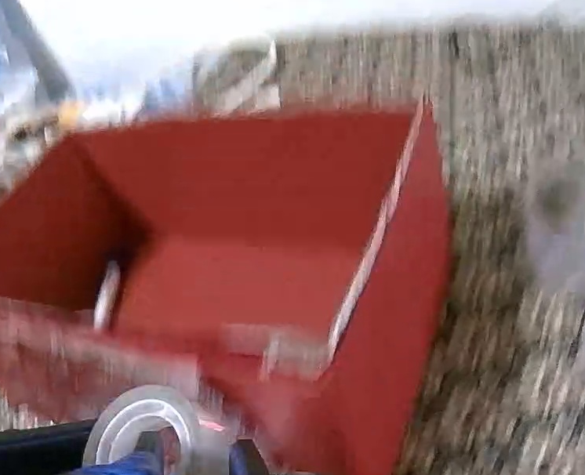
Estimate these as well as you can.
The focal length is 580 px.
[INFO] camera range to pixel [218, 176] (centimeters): 43.2
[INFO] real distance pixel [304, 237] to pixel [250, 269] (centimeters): 5.0
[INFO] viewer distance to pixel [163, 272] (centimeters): 47.9
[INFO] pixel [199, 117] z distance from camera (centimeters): 39.9
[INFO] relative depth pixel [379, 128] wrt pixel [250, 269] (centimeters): -10.5
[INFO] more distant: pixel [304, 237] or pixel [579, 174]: pixel [304, 237]
